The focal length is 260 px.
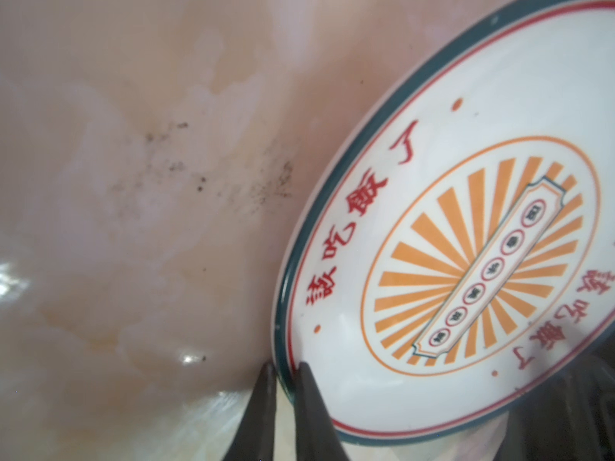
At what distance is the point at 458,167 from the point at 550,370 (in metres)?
0.156

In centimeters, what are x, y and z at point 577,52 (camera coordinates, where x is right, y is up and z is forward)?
(7.9, 4.9, 8.4)

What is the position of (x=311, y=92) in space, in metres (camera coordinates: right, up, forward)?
(0.001, 0.036, 0.073)

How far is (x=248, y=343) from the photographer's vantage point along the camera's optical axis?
0.085 m

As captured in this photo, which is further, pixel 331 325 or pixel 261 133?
pixel 331 325

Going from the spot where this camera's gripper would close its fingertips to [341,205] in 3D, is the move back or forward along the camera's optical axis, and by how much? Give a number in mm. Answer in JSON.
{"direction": "back", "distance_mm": 18}

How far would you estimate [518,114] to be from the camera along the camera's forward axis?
3.52 inches

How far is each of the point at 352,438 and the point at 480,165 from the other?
0.119 meters

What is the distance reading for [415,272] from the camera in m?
0.103

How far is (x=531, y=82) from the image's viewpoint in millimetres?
85

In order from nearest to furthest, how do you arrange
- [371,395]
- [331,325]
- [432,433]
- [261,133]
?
1. [261,133]
2. [331,325]
3. [371,395]
4. [432,433]

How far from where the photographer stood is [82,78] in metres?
0.045

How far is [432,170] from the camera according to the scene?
0.086 meters

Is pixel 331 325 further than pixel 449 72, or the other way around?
pixel 331 325

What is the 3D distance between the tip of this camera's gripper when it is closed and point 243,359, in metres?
0.019

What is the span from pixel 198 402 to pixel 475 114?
120 mm

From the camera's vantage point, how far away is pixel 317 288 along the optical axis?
0.083 metres

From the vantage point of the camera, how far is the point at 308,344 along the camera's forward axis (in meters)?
0.090

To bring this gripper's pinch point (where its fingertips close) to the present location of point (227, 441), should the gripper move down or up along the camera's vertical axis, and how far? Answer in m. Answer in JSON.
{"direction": "down", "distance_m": 0.022}

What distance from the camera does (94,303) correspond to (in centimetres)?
5.6

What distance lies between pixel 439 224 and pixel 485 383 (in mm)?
110

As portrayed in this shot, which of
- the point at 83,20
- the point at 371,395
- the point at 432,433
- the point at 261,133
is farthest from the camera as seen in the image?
the point at 432,433

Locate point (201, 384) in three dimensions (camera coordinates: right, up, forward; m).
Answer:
(-0.034, -0.046, 0.079)

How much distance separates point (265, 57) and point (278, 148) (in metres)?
0.021

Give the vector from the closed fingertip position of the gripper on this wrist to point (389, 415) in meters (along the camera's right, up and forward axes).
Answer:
(0.048, -0.033, 0.033)

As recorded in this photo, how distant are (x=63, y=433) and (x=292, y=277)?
6.9cm
